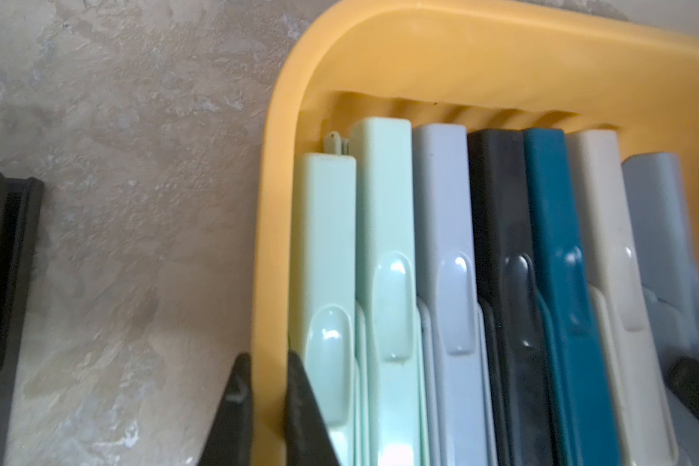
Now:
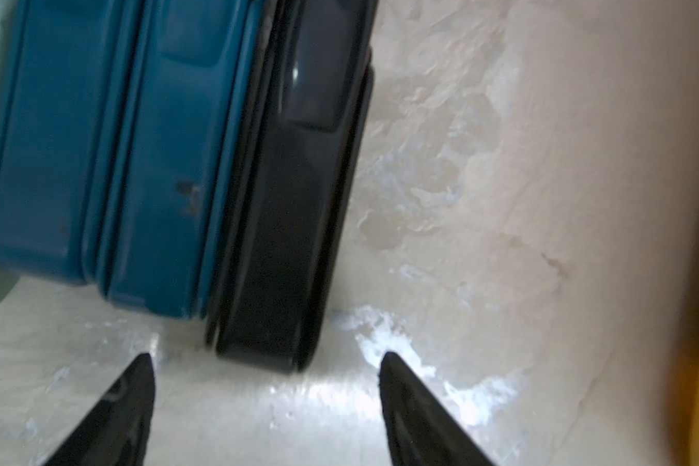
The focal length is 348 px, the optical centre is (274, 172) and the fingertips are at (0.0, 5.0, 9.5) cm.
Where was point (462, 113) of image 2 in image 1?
[129, 364]
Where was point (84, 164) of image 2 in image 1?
out of view
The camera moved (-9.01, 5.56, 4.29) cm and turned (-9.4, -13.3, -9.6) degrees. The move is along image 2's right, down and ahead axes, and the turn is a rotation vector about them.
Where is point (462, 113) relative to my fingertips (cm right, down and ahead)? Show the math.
Same point in image 1: (129, 364)
Lens distortion: small
Without the rotation = (129, 364) rotated by (9.4, 13.3, 9.6) degrees = (202, 268)
Parallax in x = 202 − 462 = -260 px
Pixels from centre = 202 − 274 = -72 px
Depth = (focal length × move right − pixels from centre × move ahead) / parallax = (348 × (-9.01) − (-72) × 4.29) / (-260) = (-3135.48 − (-308.88)) / (-260) = -2826.6 / (-260) = 10.9 cm
Right of the camera = (x − centre x) × depth / focal length = (462 − 274) × 10.9 / 348 = 5.9 cm
Down from the camera = (y − centre y) × depth / focal length = (113 − 172) × 10.9 / 348 = -1.8 cm
From the fingertips = (right, down, depth) − fingertips = (5.9, -1.8, 10.9) − (0.0, 5.0, 9.5) = (5.9, -6.8, 1.4) cm
Is that point where the fingertips would close? no
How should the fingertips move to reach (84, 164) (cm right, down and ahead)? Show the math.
Same point in image 1: out of view, so can't triangulate
Estimated depth ≈ 7.7 cm
Right of the camera = (x − centre x) × depth / focal length = (84 − 274) × 7.7 / 348 = -4.2 cm
Down from the camera = (y − centre y) × depth / focal length = (164 − 172) × 7.7 / 348 = -0.2 cm
From the fingertips = (right, down, depth) − fingertips = (-4.2, -0.2, 7.7) − (0.0, 5.0, 9.5) = (-4.2, -5.2, -1.8) cm
Is that point where the fingertips would close? no
